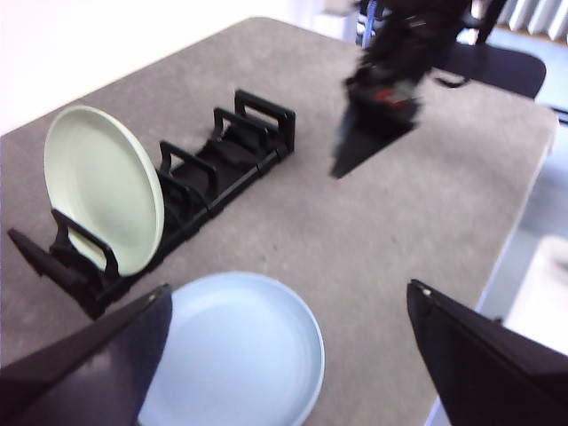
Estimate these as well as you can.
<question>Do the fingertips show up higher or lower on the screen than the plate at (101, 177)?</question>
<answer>The fingertips are lower in the shot.</answer>
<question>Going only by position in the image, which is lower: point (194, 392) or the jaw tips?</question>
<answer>In the image, point (194, 392) appears lower than the jaw tips.</answer>
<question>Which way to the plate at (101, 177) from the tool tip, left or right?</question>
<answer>left</answer>
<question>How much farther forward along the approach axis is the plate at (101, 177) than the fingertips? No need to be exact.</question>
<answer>That'd be 349 millimetres.</answer>
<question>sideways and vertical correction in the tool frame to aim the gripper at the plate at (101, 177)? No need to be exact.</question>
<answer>Shift 224 millimetres left and 57 millimetres down.</answer>
